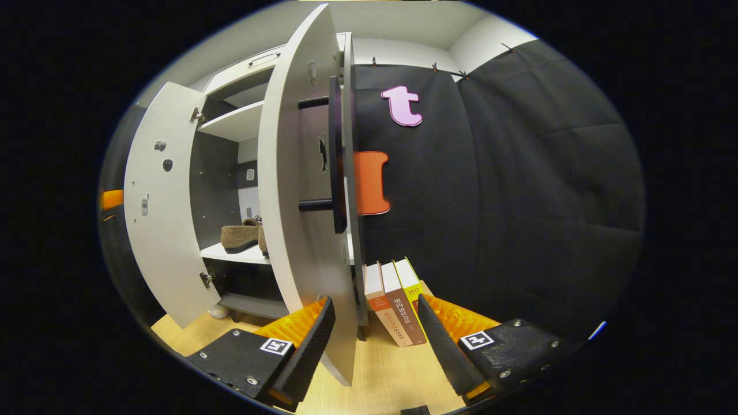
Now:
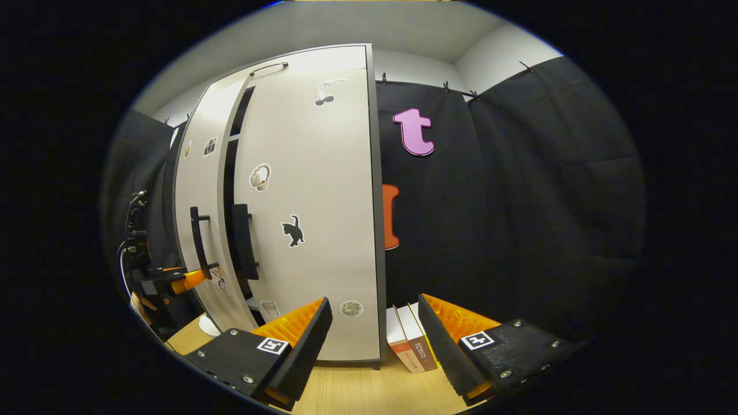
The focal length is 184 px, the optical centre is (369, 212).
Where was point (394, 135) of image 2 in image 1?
[382, 108]
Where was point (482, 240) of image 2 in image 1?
[475, 209]
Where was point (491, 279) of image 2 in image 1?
[487, 250]
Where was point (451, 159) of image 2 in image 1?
[440, 129]
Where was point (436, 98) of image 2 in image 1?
[424, 77]
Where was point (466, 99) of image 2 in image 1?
[455, 78]
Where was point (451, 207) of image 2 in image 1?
[441, 174]
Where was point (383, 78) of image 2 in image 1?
[373, 62]
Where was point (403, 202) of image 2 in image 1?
[392, 167]
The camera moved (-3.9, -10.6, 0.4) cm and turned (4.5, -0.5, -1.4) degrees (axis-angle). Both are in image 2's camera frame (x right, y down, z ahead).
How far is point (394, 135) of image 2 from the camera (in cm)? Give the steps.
Match in image 1: (382, 108)
Lens distortion: too large to triangulate
Estimated depth ≈ 82.6 cm
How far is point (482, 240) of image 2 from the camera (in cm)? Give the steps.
Match in image 1: (475, 209)
Lens distortion: too large to triangulate
Estimated depth ≈ 81.2 cm
